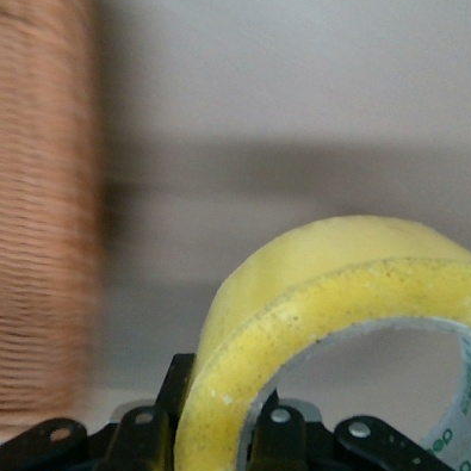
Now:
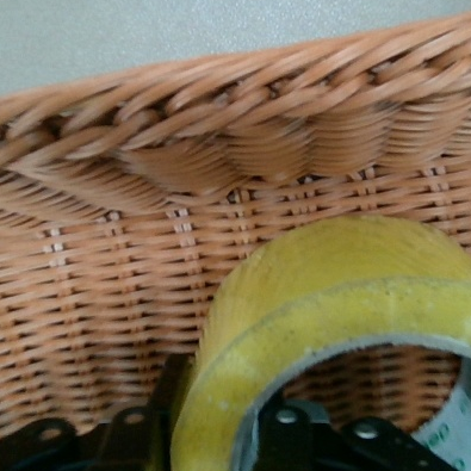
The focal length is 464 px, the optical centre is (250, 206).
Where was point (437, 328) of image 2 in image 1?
moved
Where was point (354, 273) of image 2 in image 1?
moved
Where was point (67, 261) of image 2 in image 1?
out of view
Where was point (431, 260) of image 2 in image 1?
moved
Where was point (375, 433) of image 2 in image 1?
on the gripper
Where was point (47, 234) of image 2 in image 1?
out of view
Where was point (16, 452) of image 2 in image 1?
on the gripper
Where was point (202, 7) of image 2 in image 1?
out of view
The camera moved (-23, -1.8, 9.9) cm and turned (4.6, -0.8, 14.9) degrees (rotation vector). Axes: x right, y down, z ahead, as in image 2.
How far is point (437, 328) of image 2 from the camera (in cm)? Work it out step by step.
Same point in image 1: it moved, so can't triangulate
Estimated depth ≈ 10.3 cm
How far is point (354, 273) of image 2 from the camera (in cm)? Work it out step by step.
Same point in image 1: it moved, so can't triangulate
Estimated depth ≈ 10.8 cm
